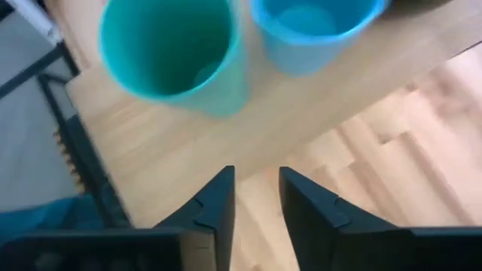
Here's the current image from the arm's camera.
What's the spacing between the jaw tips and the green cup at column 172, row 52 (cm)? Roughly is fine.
Around 13 centimeters.
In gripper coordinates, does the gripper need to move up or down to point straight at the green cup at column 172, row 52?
Up.
